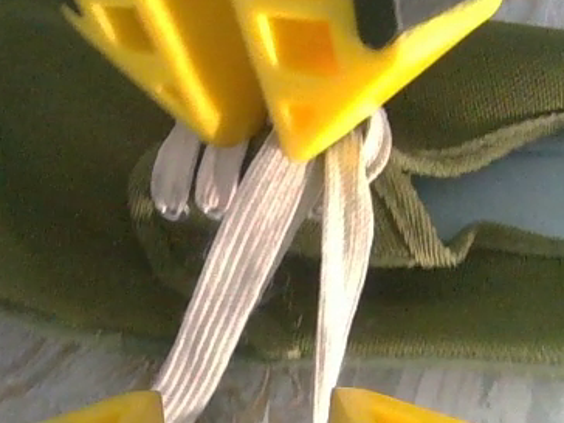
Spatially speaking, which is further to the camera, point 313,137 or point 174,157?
point 174,157

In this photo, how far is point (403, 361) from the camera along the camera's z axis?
12.7 centimetres

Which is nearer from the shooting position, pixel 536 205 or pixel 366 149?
pixel 366 149

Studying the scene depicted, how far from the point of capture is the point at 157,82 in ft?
0.350

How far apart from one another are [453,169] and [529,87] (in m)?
0.025

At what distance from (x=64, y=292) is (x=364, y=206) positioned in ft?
0.230

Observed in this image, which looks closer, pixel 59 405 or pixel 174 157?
pixel 174 157

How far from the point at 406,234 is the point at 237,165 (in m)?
0.038

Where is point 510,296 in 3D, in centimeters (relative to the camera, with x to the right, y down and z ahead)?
(4.7, 1.8, 13.0)

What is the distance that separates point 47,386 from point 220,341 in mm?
67

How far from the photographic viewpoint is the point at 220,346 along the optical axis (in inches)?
4.63

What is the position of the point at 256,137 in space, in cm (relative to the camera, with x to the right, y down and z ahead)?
(-0.5, -1.5, 12.1)

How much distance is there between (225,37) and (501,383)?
0.111 metres

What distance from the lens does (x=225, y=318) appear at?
0.377ft

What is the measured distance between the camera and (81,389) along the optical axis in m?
0.156

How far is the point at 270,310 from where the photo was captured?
0.129 metres

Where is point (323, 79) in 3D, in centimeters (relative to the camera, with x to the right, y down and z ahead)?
(0.6, -1.8, 8.6)

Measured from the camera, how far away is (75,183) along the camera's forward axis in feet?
0.466

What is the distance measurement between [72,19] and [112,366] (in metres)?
0.092

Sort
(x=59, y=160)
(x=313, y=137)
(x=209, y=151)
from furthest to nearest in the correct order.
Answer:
(x=59, y=160) → (x=209, y=151) → (x=313, y=137)

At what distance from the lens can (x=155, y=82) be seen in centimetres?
10.7

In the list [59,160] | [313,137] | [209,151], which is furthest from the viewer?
[59,160]

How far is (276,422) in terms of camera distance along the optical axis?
6.05 inches
